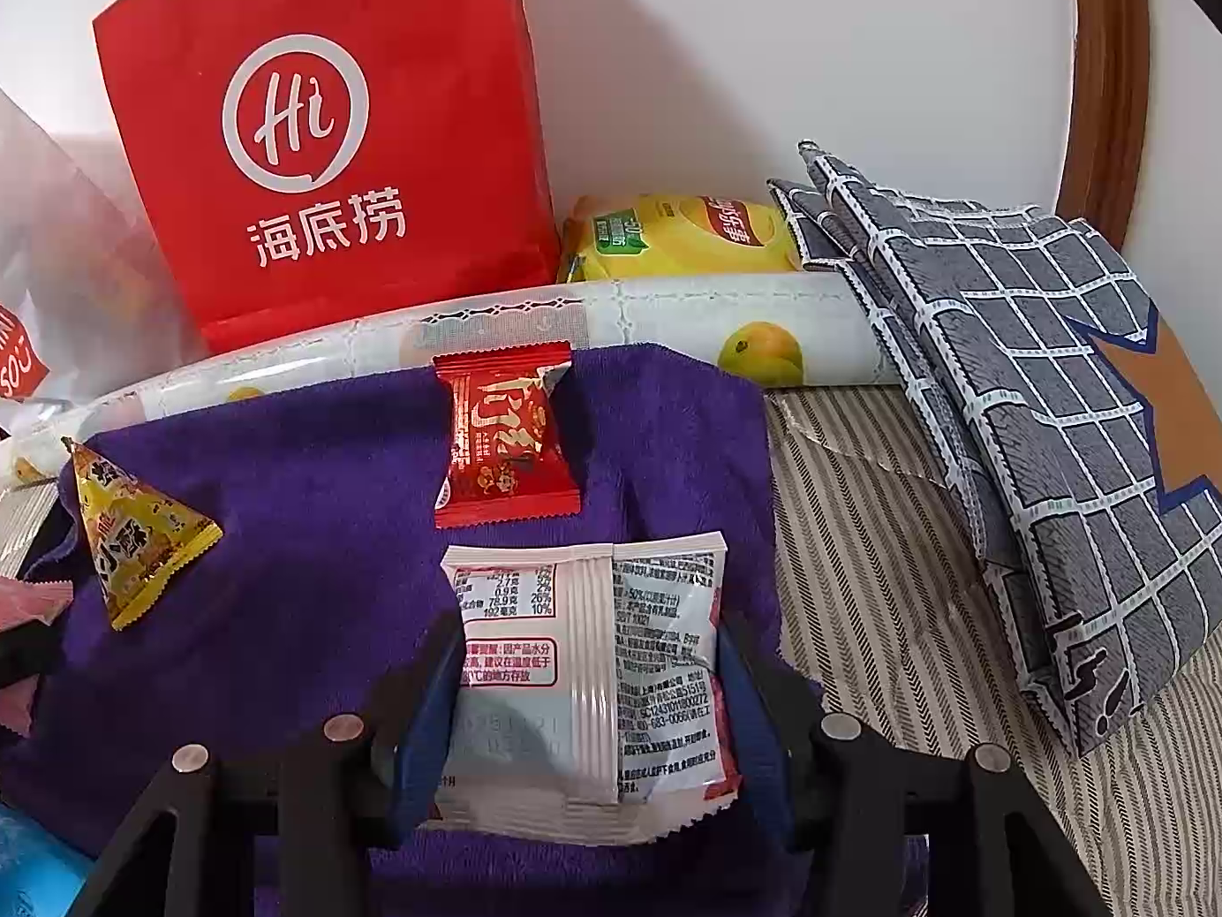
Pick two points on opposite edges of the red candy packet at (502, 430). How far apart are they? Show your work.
True size: about 6.8 cm
Opposite edges: (497, 350), (509, 520)
Size in the image = sqrt((509 - 497)^2 + (520 - 350)^2) = 170 px
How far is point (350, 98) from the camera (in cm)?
18.1
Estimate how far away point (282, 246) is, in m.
0.234
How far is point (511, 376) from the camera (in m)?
0.205
